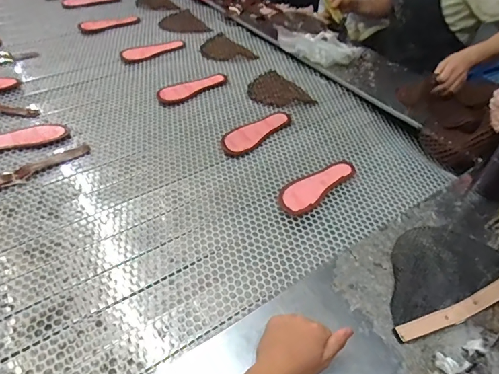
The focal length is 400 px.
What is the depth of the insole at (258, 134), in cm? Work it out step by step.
Edges: (223, 150), (290, 116)
Actual span ≈ 19.0 cm
Span in the image = √((290 - 223)² + (150 - 116)²) = 75 px
Depth = focal length · actual span / span in the image = 400 · 19.0 / 75 = 101.3 cm
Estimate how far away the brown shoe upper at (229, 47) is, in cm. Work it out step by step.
Edges: (216, 34), (257, 58)
Actual span ≈ 16.2 cm
Span in the image = √((257 - 216)² + (58 - 34)²) = 48 px
Depth = focal length · actual span / span in the image = 400 · 16.2 / 48 = 135.0 cm
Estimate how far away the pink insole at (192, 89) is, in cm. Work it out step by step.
Edges: (157, 99), (227, 81)
Actual span ≈ 20.7 cm
Span in the image = √((227 - 157)² + (99 - 81)²) = 72 px
Depth = focal length · actual span / span in the image = 400 · 20.7 / 72 = 115.0 cm
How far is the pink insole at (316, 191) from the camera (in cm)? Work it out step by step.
Edges: (280, 206), (354, 167)
Actual span ≈ 18.5 cm
Span in the image = √((354 - 280)² + (206 - 167)²) = 84 px
Depth = focal length · actual span / span in the image = 400 · 18.5 / 84 = 88.1 cm
